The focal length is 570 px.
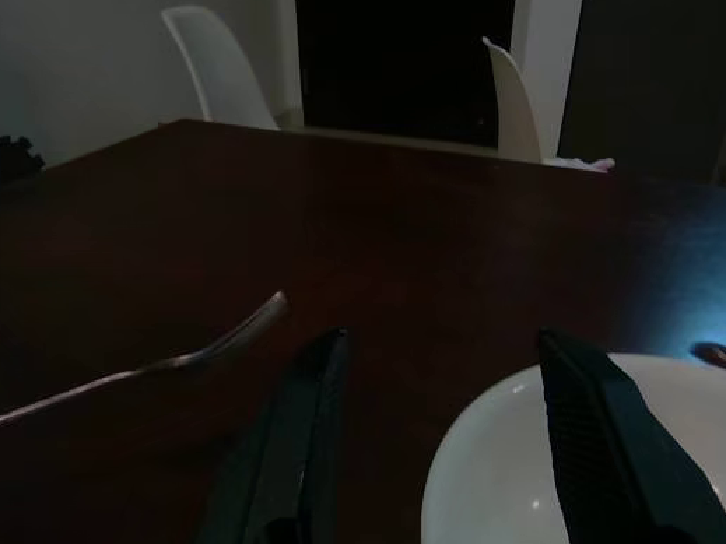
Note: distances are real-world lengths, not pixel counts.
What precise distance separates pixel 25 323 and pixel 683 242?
391 mm

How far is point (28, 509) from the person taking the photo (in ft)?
0.645

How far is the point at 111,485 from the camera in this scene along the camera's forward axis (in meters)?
0.203

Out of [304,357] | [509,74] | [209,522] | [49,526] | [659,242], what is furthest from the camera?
[509,74]

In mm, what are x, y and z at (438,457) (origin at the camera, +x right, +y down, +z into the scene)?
(21, 53, 162)

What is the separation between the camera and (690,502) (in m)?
0.067

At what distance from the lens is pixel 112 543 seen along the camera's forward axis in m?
0.183

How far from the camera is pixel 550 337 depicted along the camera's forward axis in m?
0.103

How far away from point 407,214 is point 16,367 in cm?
25.6

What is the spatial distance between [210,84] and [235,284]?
845 mm

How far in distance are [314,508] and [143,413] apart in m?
0.187

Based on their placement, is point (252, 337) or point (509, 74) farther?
point (509, 74)

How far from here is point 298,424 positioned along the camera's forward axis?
0.078 metres

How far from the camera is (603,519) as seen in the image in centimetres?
7.5

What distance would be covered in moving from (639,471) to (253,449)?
0.160 feet

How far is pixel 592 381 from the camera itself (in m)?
0.084

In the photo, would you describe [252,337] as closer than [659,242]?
Yes

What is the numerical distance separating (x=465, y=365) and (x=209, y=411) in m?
0.112

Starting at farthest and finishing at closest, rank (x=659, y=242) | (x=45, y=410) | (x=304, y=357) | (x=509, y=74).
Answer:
1. (x=509, y=74)
2. (x=659, y=242)
3. (x=45, y=410)
4. (x=304, y=357)

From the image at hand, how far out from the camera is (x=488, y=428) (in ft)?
0.579

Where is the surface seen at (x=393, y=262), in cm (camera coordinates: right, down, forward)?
(1.9, -0.5, 35.1)

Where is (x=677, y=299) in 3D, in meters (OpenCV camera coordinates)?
(0.173, 0.016, 0.310)

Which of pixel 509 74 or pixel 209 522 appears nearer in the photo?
pixel 209 522
